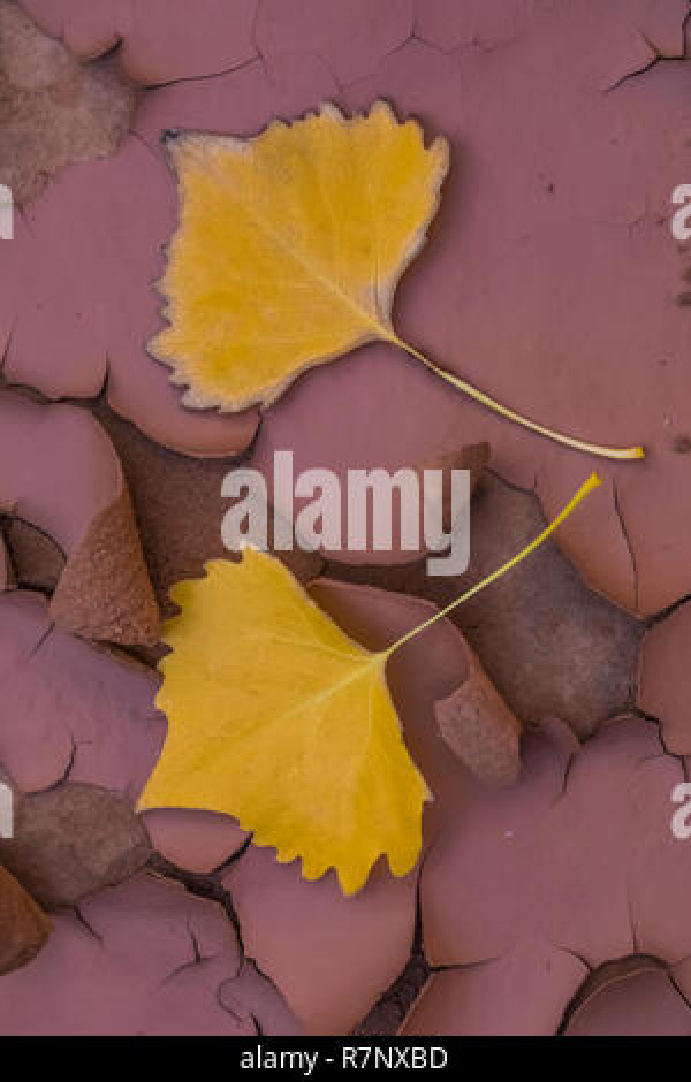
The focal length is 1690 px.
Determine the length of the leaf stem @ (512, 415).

0.054 metres.

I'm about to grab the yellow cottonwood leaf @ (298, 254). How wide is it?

0.052 metres.

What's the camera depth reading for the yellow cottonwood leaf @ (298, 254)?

0.321 metres.

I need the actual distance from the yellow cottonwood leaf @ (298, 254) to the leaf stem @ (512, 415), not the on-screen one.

0.051 metres.

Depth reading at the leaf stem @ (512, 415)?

0.325 metres.

